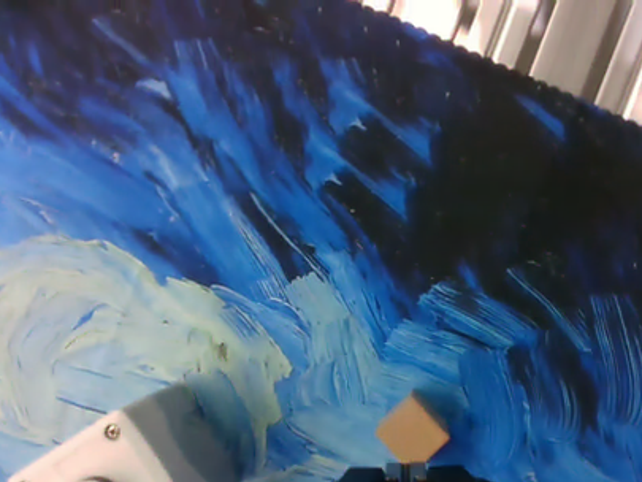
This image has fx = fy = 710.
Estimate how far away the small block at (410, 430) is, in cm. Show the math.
Real span ≈ 3.1 cm
Opposite edges: (393, 410), (431, 455)
Span in the image = √((431 − 393)² + (455 − 410)²) = 59 px
Distance = focal length × real span / span in the image = 710 × 3.1 / 59 = 37.3 cm
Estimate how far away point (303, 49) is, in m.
0.408
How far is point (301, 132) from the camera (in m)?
0.410
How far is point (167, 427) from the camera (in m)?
0.370
